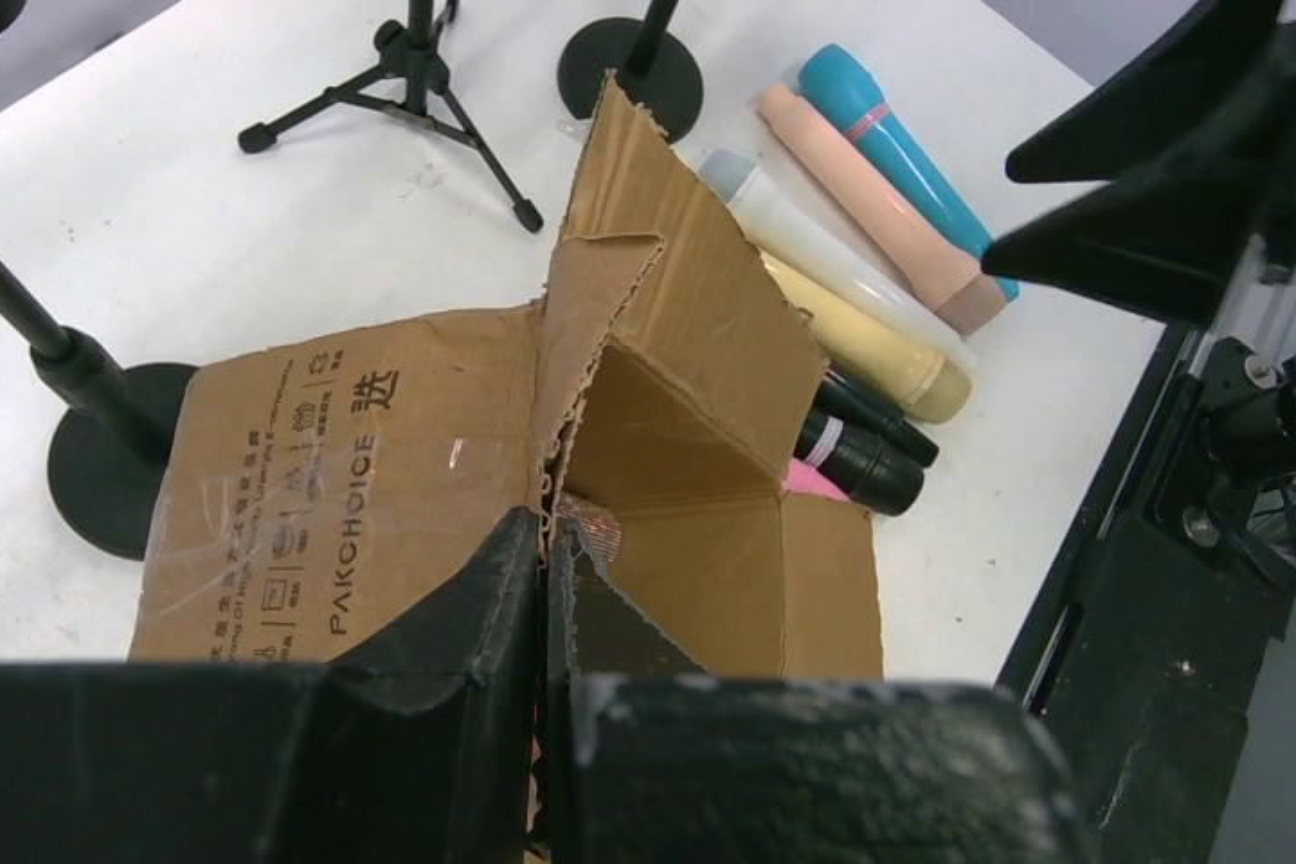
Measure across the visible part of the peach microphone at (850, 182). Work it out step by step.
Actual size ≈ 23.5 cm
Opposite edges: (763, 95), (989, 321)
Size in the image = √((989 − 763)² + (321 − 95)²) = 320 px
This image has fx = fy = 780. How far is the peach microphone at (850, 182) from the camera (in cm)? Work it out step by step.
Depth = focal length × actual size ÷ size in the image = 780 × 23.5 ÷ 320 = 57.3 cm
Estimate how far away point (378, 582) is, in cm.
18.0
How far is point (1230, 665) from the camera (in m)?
0.529
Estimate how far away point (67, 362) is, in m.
0.286
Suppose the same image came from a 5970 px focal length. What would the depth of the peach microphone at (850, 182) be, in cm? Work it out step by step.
Depth = focal length × actual size ÷ size in the image = 5970 × 23.5 ÷ 320 = 438.4 cm
